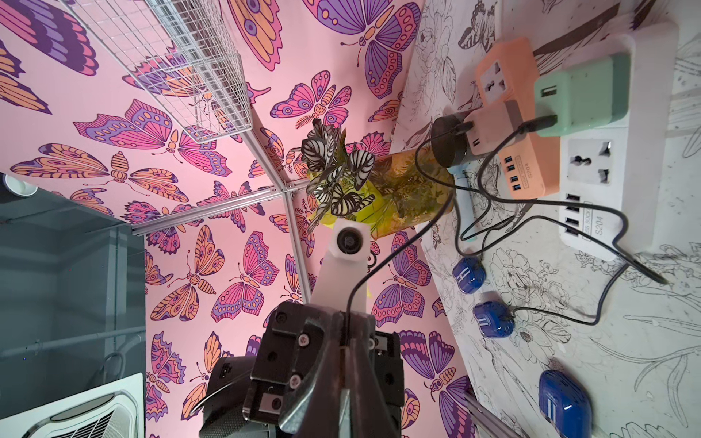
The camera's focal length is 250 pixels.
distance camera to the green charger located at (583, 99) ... 16 cm
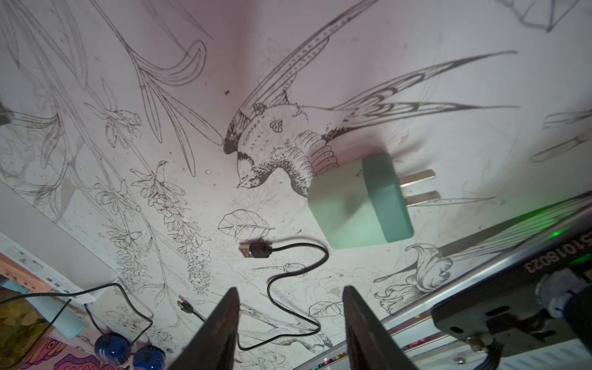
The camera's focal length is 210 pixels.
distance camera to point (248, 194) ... 15 cm
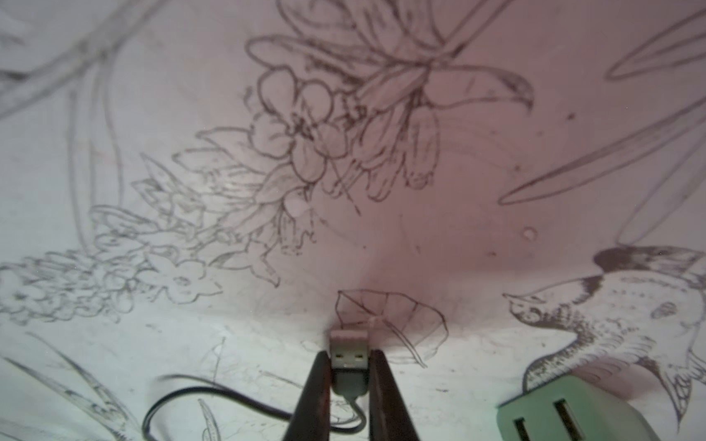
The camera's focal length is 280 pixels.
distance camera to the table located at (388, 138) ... 6 cm
